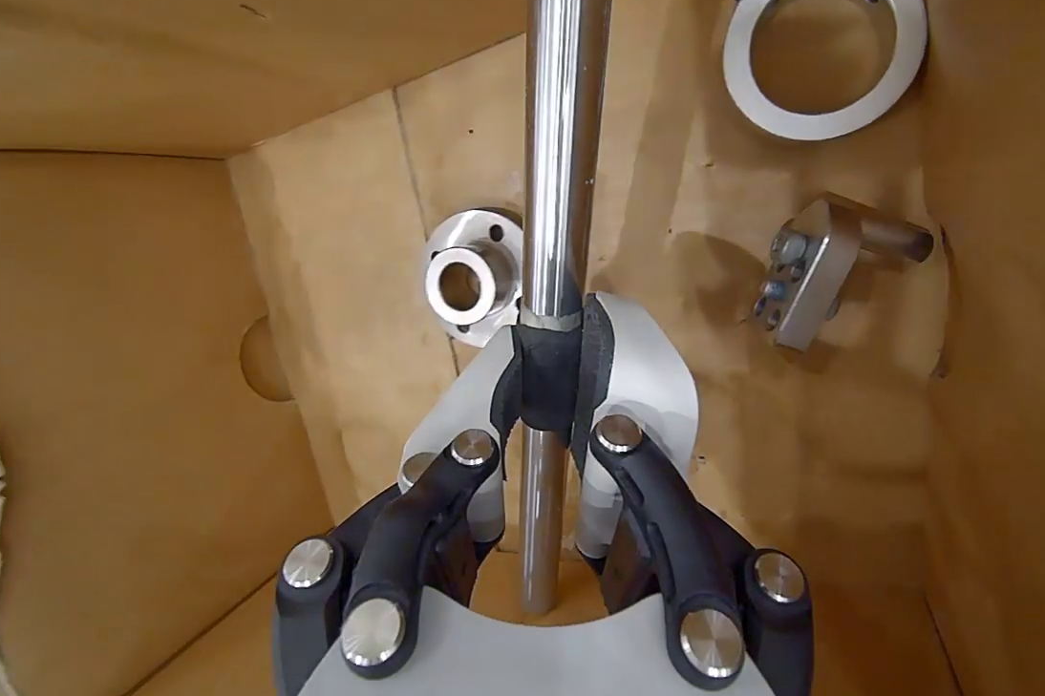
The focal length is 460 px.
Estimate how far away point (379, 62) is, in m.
0.167
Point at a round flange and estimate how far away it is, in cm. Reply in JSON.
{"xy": [473, 254], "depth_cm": 16.8}
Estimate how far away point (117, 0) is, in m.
0.099
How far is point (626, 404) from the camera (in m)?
0.091
